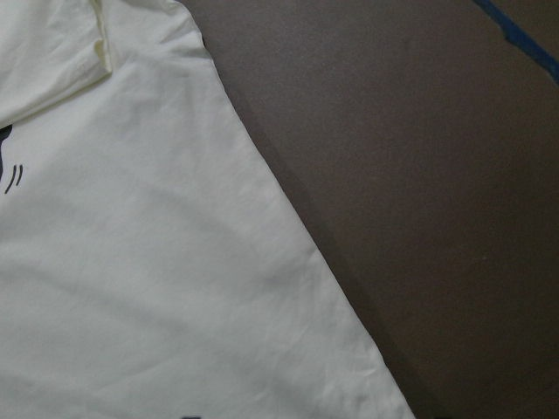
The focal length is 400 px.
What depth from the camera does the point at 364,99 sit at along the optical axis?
23.0cm

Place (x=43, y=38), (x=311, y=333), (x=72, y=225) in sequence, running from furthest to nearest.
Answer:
(x=43, y=38) > (x=72, y=225) > (x=311, y=333)

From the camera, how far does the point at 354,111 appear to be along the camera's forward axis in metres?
0.230

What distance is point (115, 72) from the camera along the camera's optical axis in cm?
28.0

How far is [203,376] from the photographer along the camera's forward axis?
0.213m

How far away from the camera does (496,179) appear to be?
202mm

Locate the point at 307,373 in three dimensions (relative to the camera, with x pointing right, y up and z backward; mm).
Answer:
(14, -82, -200)

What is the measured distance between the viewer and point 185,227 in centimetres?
23.7

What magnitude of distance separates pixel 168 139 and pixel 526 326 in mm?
220

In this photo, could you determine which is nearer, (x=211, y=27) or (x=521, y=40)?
(x=521, y=40)

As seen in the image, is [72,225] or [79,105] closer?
[72,225]

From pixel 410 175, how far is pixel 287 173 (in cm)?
6.7

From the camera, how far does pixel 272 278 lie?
0.708ft

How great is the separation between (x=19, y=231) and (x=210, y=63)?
167mm

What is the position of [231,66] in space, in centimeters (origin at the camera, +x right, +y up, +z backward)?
(-3.1, 9.0, -25.8)

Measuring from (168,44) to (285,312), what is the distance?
19.3 cm

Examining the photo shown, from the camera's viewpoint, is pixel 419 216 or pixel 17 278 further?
pixel 17 278

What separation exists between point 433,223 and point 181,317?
144 mm

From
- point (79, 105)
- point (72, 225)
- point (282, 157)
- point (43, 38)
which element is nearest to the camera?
point (282, 157)

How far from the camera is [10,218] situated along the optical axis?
0.884 feet

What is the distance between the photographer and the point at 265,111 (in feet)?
0.802

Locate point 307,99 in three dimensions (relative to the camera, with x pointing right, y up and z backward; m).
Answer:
(0.016, 0.065, -0.239)

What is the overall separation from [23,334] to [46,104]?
0.158 m
